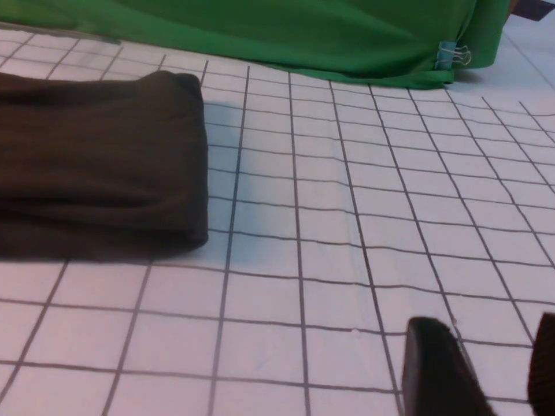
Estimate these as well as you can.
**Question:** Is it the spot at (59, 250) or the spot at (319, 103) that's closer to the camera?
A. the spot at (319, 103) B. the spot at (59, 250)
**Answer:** B. the spot at (59, 250)

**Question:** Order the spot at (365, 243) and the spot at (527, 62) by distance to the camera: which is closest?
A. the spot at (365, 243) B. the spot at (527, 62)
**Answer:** A. the spot at (365, 243)

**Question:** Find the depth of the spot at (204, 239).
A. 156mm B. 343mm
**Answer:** B. 343mm

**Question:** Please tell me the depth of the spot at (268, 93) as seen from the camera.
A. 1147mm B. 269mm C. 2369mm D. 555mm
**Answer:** D. 555mm

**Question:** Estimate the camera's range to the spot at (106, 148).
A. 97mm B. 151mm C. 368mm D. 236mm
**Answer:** C. 368mm

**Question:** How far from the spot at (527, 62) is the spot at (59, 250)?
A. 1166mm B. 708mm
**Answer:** B. 708mm

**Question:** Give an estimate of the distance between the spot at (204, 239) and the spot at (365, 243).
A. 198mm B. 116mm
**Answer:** B. 116mm

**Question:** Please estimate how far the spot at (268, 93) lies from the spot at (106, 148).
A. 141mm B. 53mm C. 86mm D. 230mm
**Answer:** D. 230mm

